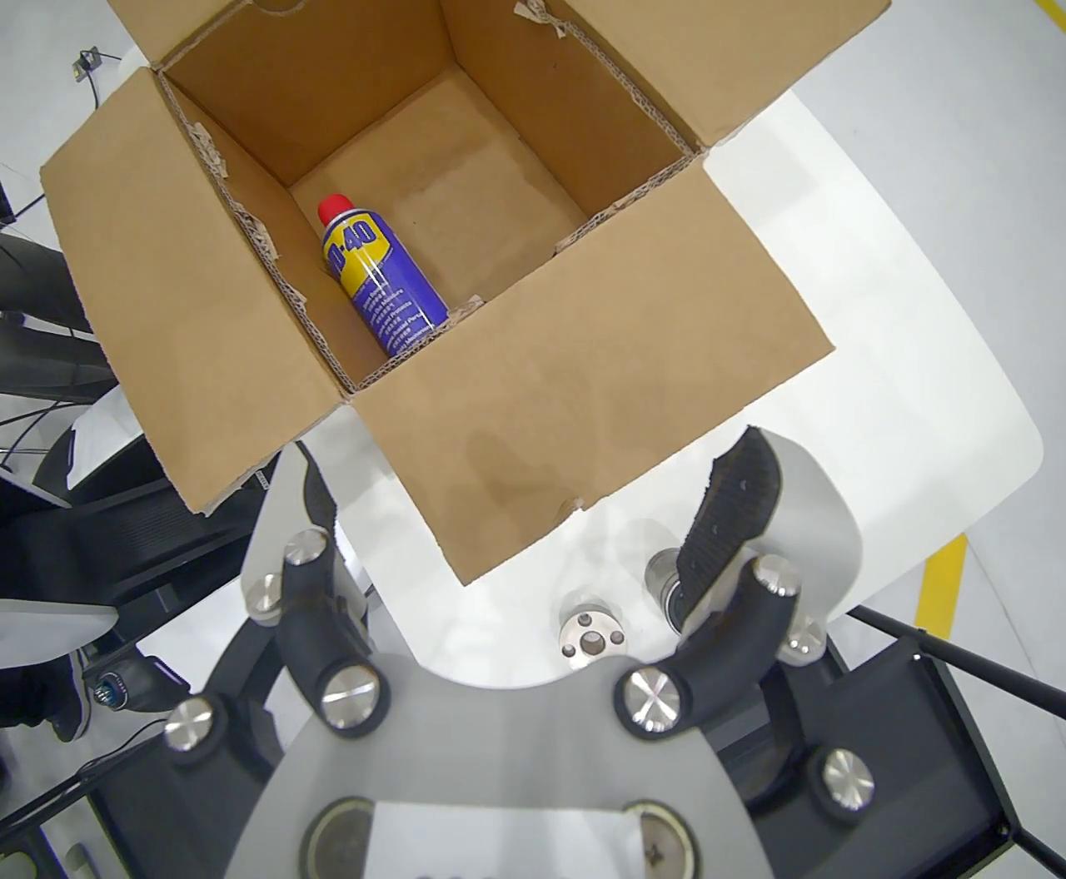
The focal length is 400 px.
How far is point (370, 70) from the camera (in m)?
0.34
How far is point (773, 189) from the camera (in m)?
0.35
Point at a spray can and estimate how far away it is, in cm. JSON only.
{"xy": [377, 285], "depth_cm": 31.6}
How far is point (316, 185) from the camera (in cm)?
39.6
